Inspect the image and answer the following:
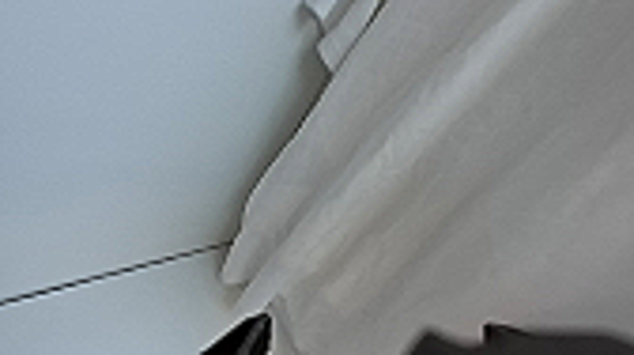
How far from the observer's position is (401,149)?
0.333 metres

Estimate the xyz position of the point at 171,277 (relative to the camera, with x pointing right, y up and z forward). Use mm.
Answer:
(-222, -143, 532)

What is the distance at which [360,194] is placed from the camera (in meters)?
0.363

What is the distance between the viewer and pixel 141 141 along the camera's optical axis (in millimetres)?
367

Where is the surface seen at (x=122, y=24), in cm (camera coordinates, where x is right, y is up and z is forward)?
(-15.6, 13.3, 27.6)

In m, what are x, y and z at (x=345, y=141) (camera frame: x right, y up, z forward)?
(0.035, 0.048, 0.363)

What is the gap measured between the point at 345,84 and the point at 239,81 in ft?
0.394

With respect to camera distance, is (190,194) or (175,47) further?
(190,194)

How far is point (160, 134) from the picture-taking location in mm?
373

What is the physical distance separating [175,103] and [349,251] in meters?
0.255

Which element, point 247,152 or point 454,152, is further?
point 247,152

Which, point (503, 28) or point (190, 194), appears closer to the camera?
point (503, 28)

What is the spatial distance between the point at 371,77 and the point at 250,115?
0.164 m

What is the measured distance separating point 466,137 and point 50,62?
361 millimetres

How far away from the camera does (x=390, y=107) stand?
0.329m

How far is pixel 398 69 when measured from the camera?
32.2 cm

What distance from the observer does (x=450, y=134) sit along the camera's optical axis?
320 mm

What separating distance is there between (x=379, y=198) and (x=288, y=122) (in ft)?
0.605

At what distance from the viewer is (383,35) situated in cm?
32.6

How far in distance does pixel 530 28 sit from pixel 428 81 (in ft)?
0.279

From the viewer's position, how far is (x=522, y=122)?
0.974 feet
